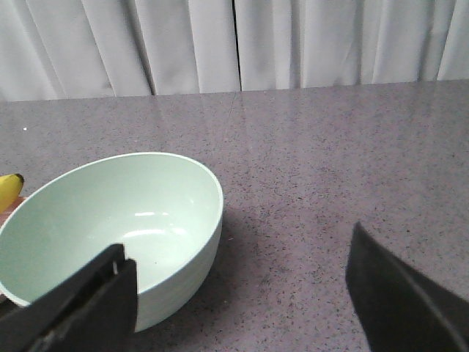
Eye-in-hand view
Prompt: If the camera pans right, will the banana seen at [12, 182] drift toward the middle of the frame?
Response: no

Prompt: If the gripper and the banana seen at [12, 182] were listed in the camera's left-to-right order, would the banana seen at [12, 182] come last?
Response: no

